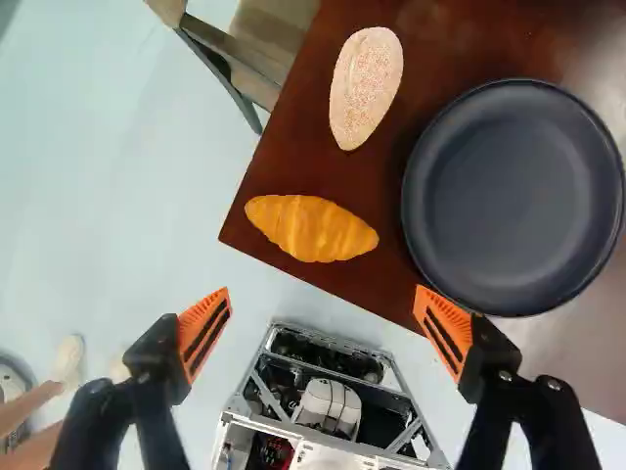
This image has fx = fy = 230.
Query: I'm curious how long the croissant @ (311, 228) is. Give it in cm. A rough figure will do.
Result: about 12 cm
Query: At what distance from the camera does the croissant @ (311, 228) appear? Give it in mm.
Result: about 224 mm
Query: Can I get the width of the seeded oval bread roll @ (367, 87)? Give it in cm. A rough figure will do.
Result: about 6 cm
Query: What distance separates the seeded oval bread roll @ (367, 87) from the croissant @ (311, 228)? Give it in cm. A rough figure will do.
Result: about 13 cm
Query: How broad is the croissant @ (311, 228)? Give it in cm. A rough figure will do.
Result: about 7 cm
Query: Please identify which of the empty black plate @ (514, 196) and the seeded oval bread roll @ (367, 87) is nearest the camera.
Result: the seeded oval bread roll
